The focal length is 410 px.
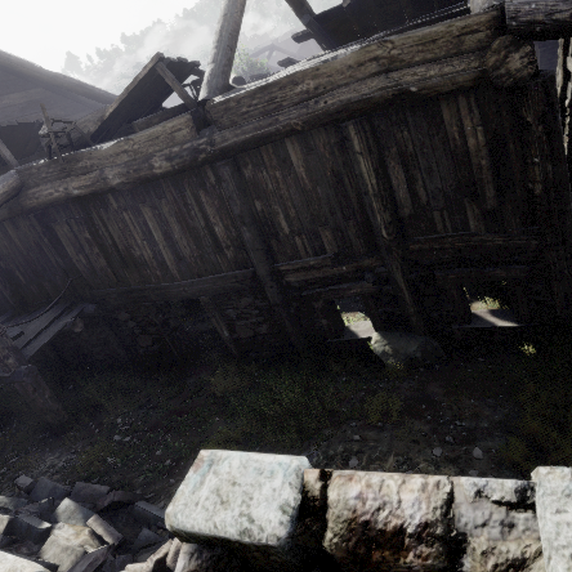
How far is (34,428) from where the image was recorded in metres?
9.83

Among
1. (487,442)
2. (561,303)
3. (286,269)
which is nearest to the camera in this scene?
(487,442)

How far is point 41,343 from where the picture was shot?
9195 mm

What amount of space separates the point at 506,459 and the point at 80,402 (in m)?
8.52

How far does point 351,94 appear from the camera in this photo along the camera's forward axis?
563cm

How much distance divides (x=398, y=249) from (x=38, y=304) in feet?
30.0

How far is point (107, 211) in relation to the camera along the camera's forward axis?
8602mm

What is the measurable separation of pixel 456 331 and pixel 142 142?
6.41 metres

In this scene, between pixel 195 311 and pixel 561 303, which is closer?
pixel 561 303

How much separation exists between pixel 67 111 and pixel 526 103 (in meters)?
15.6

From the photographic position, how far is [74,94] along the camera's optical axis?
1561cm

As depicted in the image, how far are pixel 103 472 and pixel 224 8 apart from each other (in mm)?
8781

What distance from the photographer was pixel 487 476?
503 cm

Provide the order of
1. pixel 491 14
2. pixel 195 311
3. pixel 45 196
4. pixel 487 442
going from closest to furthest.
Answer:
pixel 491 14 → pixel 487 442 → pixel 45 196 → pixel 195 311

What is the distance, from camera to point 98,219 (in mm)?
8807

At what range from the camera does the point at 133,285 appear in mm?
9431

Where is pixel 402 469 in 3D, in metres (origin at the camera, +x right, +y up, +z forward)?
(1.60, -2.48, 5.51)

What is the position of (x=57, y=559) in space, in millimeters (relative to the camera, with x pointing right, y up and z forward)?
(-2867, -3478, 5721)

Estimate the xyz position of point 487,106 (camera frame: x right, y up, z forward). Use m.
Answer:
(2.67, 2.38, 5.11)

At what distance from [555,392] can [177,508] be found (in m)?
5.74

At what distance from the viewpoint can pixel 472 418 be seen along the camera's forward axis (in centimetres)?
581

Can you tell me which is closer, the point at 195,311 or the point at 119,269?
the point at 119,269

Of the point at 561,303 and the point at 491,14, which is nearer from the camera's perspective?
the point at 491,14
